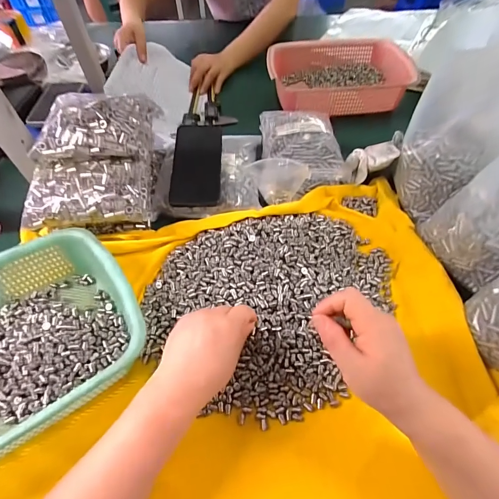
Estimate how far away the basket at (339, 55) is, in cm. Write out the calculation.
Opposite edges: (269, 75), (417, 75)
Real size: about 33.2 cm
Size in pixels = 417 - 269 = 148 px
Focal length: about 320 px
Depth = focal length * real size / size in pixels = 320 * 33.2 / 148 = 71.8 cm
